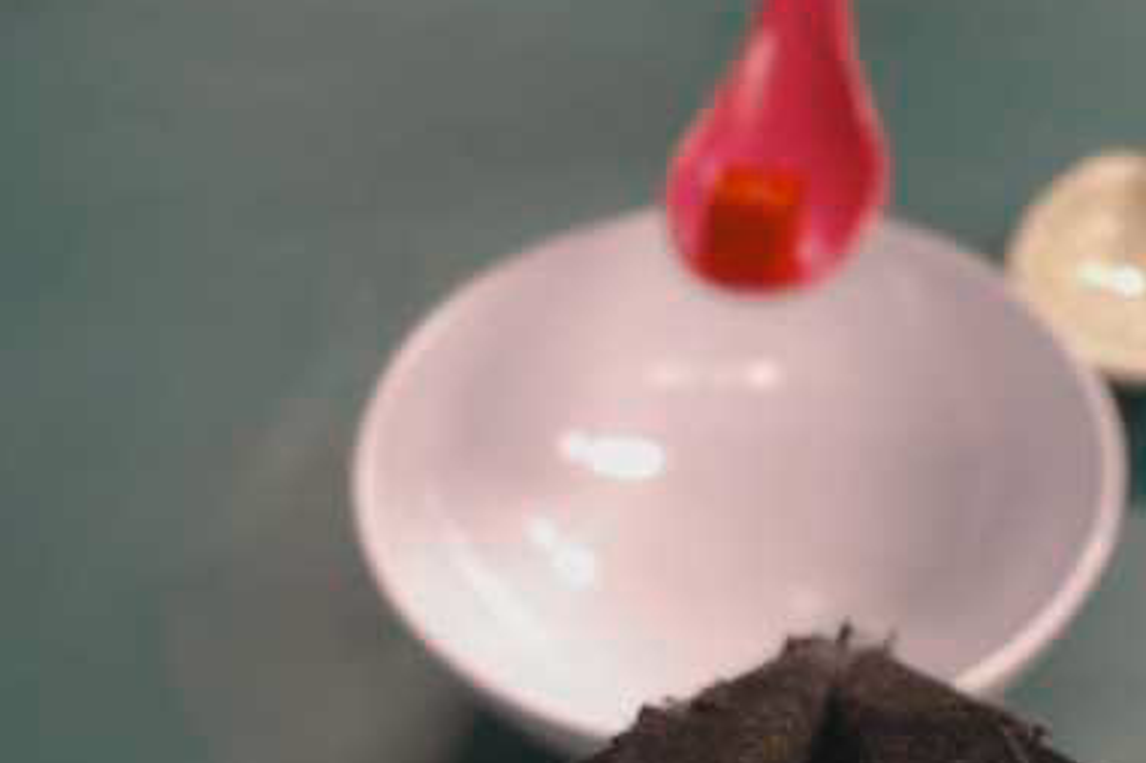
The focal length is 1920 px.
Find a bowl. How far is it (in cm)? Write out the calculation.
Pixel: (544, 595)
Endpoints: (353, 509), (1113, 412)
Apparent size = √((1113 - 353)² + (509 - 412)²) = 766 px
Physical size ≈ 14.6 cm
Distance from the camera = focal length × physical size / apparent size = 1920 × 14.6 / 766 = 36.6 cm
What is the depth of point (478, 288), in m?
0.392
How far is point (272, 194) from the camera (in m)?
0.476
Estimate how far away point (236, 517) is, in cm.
40.8
